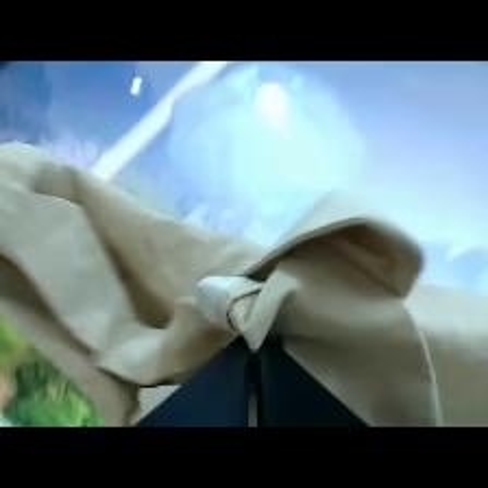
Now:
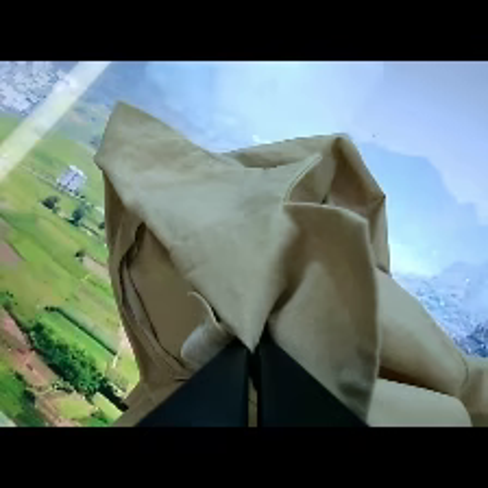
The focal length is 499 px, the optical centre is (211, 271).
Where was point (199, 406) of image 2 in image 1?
on the gripper
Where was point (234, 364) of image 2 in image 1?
on the gripper
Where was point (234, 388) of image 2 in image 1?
on the gripper
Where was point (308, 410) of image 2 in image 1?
on the gripper
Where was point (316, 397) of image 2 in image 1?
on the gripper
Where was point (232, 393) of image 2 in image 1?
on the gripper
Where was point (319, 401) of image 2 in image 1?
on the gripper
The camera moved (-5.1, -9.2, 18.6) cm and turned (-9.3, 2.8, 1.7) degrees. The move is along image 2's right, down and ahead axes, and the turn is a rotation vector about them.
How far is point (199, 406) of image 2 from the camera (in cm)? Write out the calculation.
In image 1: it moves with the camera, so can't triangulate
Estimated depth ~ 11.1 cm
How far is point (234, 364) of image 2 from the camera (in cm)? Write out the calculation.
In image 1: it moves with the camera, so can't triangulate
Estimated depth ~ 13.6 cm
